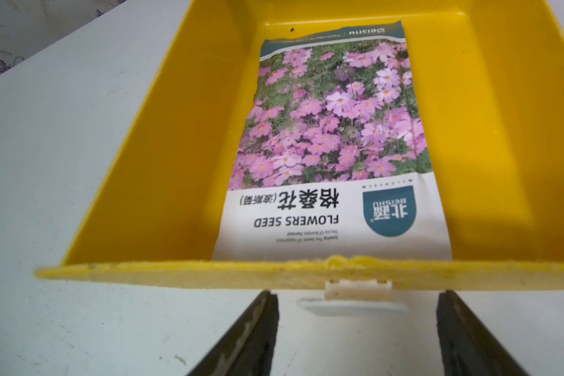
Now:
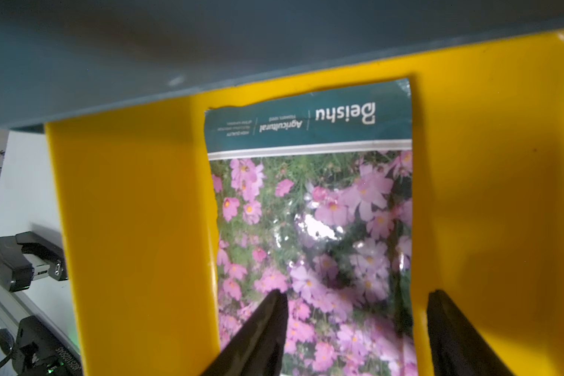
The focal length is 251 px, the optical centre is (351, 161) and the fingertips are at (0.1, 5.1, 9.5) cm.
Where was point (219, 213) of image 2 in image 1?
[260, 87]
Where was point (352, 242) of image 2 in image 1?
[375, 71]
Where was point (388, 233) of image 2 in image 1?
[397, 67]
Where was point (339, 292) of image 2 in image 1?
[364, 102]
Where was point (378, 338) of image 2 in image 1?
[395, 124]
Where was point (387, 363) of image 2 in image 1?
[402, 138]
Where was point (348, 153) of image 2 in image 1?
[371, 39]
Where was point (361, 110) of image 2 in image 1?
[376, 30]
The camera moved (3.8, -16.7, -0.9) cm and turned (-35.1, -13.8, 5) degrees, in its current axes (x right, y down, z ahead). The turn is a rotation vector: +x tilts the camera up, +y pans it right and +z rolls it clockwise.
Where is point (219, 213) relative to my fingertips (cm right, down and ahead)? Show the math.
Same point in image 1: (260, 87)
Lens distortion: small
With the camera's turn undone = (260, 87) rotated by (35.1, 13.8, -5) degrees = (282, -125)
Disparity in y = -125 − 213 = -338 px
Pixels from centre = -125 − 161 = -286 px
Depth = (focal length × move down − pixels from centre × move ahead) / disparity = (251 × (-16.7) − (-286) × (-0.9)) / (-338) = (-4191.7 − 257.4) / (-338) = -4449.1 / (-338) = 13.2 cm
Right of the camera = (x − centre x) × depth / focal length = (219 − 351) × 13.2 / 251 = -6.9 cm
Down from the camera = (y − centre y) × depth / focal length = (213 − 161) × 13.2 / 251 = 2.7 cm
Offset = (right, down, depth) − fingertips = (-6.9, 2.7, 13.2) − (0.1, 5.1, 9.5) = (-7.0, -2.4, 3.7) cm
Between the fingers? no
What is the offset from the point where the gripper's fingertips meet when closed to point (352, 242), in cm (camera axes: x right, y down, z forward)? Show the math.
Same point in image 1: (375, 71)
Lens distortion: small
With the camera's turn undone = (375, 71) rotated by (35.1, 13.8, -5) degrees = (455, -225)
Disparity in y = -225 − 242 = -467 px
Pixels from centre = -225 − 161 = -386 px
Depth = (focal length × move down − pixels from centre × move ahead) / disparity = (251 × (-16.7) − (-386) × (-0.9)) / (-467) = (-4191.7 − 347.4) / (-467) = -4539.1 / (-467) = 9.7 cm
Right of the camera ≈ 0.0 cm
Down from the camera ≈ 2.9 cm
Offset = (right, down, depth) − fingertips = (0.0, 2.9, 9.7) − (0.1, 5.1, 9.5) = (-0.1, -2.2, 0.2) cm
Between the fingers? no
